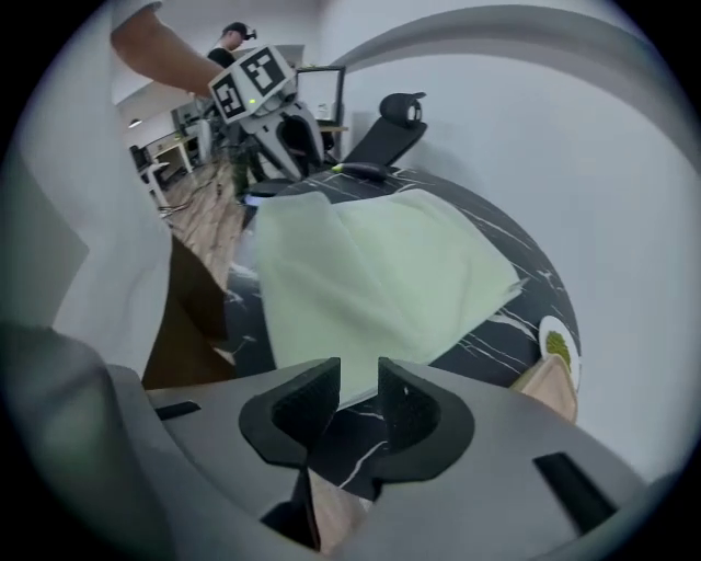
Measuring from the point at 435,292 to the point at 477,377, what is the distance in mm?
121

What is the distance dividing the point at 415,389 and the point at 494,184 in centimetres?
86.3

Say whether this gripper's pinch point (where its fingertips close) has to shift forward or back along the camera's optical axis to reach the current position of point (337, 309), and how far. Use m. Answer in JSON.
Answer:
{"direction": "forward", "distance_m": 0.080}

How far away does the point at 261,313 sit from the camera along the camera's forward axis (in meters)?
0.18

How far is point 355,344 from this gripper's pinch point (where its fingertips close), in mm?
61

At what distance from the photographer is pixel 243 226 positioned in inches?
25.35

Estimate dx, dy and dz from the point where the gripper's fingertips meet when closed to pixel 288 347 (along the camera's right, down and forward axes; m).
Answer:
(-0.064, 0.020, 0.052)

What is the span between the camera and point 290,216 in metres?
0.28

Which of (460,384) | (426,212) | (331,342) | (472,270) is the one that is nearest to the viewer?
(460,384)

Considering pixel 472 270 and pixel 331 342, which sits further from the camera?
pixel 472 270

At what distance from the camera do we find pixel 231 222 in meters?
1.29

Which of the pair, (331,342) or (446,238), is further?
(446,238)

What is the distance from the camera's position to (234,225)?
127.5cm

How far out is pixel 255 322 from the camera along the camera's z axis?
0.17 metres

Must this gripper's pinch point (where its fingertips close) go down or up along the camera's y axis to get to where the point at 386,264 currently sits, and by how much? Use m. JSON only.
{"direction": "up", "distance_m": 0.073}

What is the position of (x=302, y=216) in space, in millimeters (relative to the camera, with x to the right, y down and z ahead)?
(-97, -113, 281)

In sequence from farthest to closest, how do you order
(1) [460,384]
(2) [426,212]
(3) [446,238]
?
1. (2) [426,212]
2. (3) [446,238]
3. (1) [460,384]

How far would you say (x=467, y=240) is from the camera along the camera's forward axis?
0.943 feet

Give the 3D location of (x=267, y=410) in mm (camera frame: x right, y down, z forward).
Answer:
(-35, 52, 50)

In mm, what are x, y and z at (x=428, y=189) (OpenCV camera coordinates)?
(220, -273, 443)

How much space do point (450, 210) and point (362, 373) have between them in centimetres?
39.9

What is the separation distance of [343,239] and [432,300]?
0.519ft

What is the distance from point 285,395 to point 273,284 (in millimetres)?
166

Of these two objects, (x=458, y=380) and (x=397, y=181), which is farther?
(x=397, y=181)

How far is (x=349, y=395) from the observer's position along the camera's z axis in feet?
0.45

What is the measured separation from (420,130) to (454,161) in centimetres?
32.7

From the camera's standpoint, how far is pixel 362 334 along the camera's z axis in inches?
6.74
